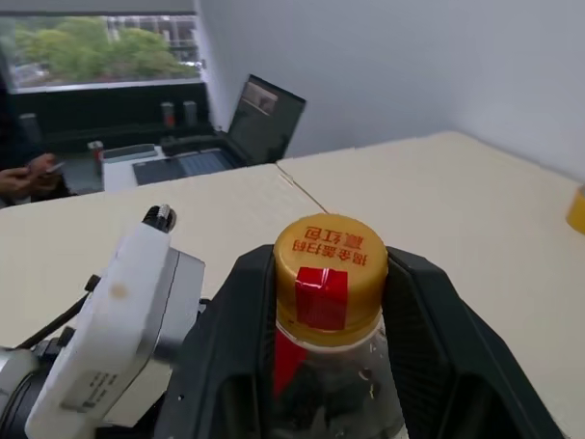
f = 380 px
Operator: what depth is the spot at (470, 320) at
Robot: 6.8 centimetres
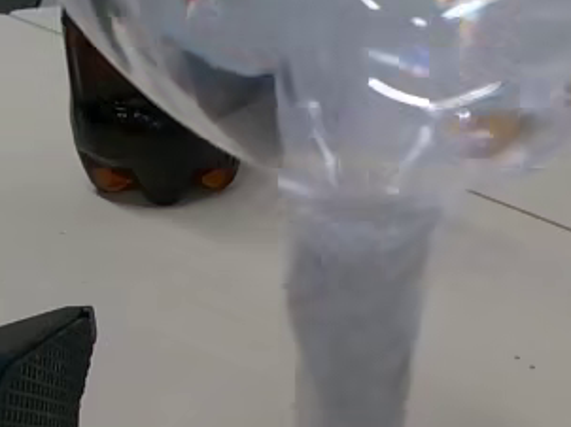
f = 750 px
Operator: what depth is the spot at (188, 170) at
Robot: 26.8 centimetres
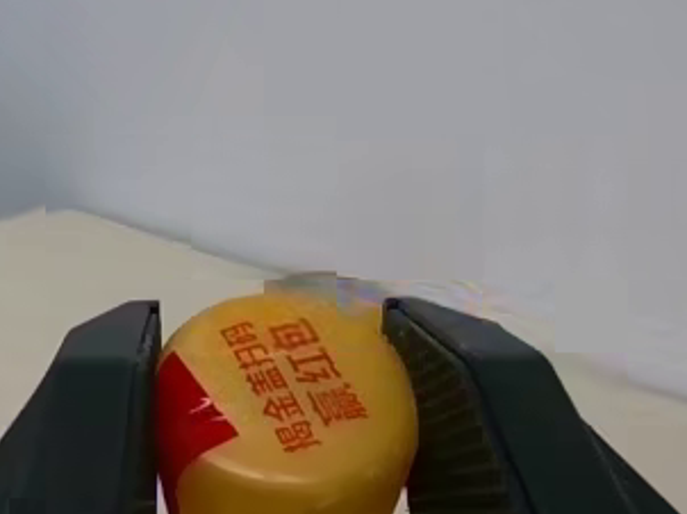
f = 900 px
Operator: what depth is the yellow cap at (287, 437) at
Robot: 8.0 centimetres
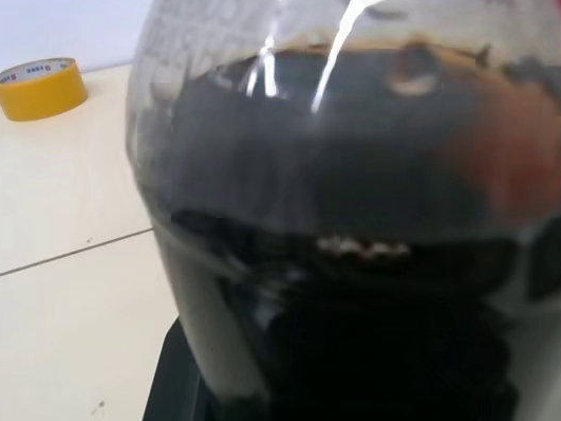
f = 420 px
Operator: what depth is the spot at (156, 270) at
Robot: 20.2 centimetres
